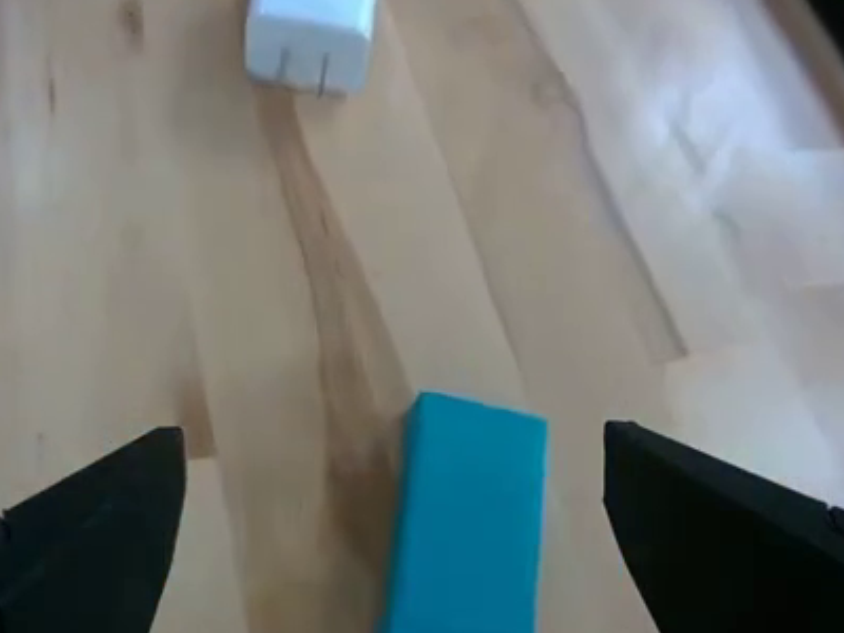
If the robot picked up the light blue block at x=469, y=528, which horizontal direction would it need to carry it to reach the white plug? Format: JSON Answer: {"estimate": "left"}
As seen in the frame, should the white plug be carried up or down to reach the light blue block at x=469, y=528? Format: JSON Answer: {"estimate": "down"}
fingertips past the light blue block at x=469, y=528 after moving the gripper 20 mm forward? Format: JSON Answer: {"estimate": false}
